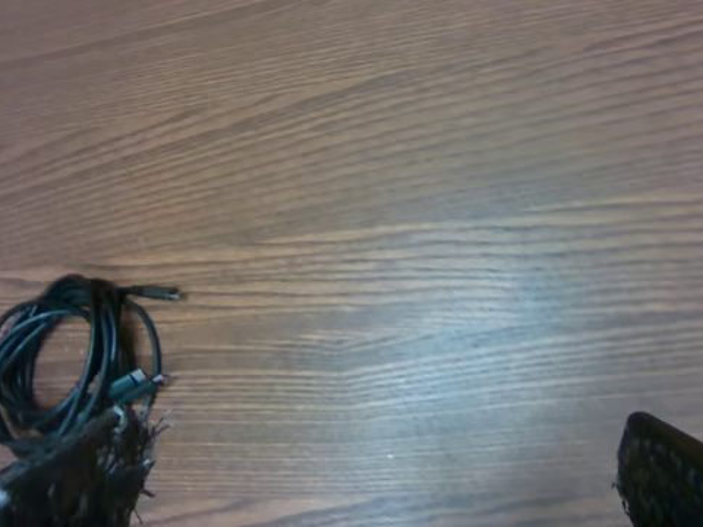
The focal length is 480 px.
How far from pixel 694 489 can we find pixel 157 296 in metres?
0.33

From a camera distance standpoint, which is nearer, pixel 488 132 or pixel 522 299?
pixel 522 299

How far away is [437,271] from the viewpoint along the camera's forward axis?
0.29 m

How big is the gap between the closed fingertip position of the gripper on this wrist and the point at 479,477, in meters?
0.19

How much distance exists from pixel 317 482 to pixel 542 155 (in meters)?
0.24

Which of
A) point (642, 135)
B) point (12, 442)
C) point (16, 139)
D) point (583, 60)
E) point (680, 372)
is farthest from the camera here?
point (16, 139)

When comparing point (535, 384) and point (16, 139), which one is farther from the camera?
point (16, 139)

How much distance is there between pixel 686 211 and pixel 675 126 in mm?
57

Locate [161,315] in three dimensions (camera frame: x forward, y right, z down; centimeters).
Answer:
(34.1, -13.0, 3.6)

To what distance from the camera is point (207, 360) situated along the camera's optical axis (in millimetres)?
321

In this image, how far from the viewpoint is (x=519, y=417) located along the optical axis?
0.26 metres

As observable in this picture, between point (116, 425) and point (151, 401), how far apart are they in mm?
260

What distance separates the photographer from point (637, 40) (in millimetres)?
302

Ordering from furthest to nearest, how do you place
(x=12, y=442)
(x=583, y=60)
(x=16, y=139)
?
(x=16, y=139) → (x=12, y=442) → (x=583, y=60)

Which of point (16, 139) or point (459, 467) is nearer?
point (459, 467)

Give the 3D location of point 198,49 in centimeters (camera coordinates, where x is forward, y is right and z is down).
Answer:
(40.9, -12.8, -18.1)

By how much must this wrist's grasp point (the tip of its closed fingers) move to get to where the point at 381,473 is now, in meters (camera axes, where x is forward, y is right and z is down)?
(0.175, 0.010, 0.085)

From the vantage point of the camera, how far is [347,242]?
318 millimetres

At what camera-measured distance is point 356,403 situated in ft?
0.94

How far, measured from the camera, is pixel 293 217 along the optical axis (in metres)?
0.34

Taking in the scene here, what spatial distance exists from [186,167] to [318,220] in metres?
0.12

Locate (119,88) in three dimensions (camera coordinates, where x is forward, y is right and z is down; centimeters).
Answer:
(42.0, -19.7, -15.0)

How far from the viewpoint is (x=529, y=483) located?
247mm

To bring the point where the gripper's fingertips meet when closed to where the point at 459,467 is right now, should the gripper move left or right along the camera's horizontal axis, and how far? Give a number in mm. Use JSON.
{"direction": "right", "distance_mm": 52}

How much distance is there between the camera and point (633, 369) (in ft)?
0.81

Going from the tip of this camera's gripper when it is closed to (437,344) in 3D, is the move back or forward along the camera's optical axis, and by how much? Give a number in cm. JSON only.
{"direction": "forward", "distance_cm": 18.7}

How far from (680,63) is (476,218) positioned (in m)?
0.17
